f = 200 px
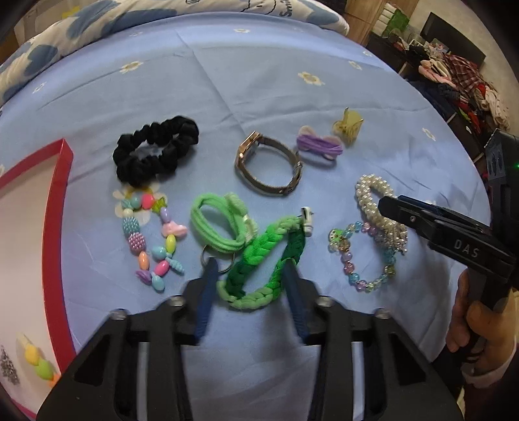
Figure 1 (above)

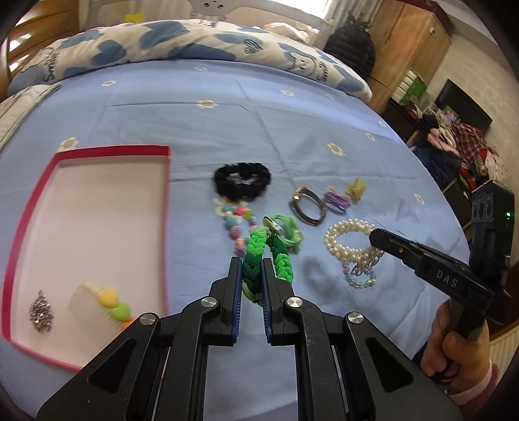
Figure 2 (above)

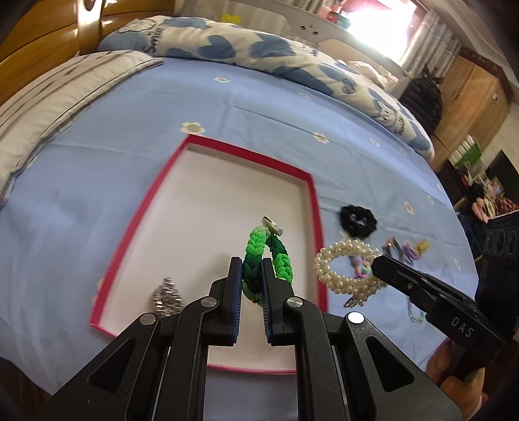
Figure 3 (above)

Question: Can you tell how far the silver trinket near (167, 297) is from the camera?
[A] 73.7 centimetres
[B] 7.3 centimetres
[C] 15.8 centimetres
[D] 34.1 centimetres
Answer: C

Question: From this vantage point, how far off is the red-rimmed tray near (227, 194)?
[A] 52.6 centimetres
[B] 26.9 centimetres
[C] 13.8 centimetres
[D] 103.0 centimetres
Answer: B

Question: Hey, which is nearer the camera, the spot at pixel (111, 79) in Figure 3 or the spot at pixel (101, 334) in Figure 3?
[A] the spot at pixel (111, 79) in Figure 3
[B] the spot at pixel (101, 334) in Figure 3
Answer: B

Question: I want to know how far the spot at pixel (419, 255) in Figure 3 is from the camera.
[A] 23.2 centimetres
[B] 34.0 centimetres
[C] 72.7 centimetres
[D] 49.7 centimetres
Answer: B

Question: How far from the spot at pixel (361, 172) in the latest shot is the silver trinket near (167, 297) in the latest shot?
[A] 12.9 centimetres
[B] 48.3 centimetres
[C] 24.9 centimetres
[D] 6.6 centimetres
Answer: B

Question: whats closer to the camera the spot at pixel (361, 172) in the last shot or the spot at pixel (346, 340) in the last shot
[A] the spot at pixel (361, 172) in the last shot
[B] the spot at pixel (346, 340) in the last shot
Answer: B

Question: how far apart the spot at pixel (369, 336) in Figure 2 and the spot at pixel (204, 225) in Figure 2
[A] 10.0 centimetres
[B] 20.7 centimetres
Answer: B

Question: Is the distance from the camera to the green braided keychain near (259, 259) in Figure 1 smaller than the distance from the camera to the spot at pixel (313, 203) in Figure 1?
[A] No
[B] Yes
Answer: B

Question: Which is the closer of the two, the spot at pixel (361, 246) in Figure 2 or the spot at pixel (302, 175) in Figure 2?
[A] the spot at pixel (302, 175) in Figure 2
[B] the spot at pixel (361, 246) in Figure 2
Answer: B

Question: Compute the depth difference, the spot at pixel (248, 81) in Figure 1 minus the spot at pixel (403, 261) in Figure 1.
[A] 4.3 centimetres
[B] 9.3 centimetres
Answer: B

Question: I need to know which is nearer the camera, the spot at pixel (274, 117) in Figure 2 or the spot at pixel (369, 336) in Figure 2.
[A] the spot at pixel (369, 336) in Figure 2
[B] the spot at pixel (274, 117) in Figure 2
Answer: A

